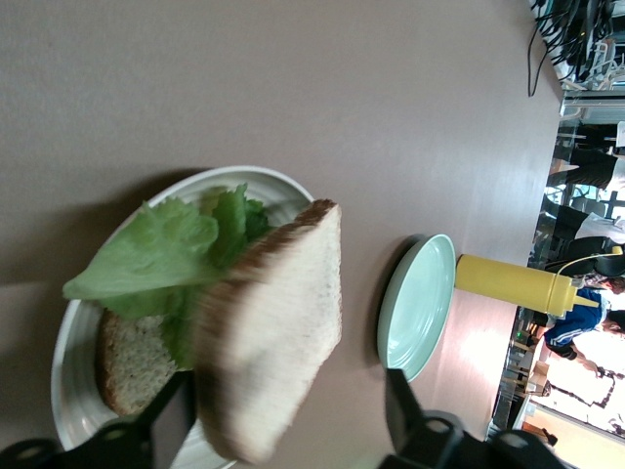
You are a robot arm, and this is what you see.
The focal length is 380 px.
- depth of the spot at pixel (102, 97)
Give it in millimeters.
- 176 millimeters
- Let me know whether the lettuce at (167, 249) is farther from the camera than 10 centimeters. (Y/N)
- Y
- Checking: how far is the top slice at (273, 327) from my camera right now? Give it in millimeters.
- 159 millimeters
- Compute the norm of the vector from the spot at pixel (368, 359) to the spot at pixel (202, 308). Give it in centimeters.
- 34.9 centimeters
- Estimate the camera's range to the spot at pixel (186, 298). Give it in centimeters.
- 18.2 centimeters
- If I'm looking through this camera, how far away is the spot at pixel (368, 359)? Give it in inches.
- 18.0 inches
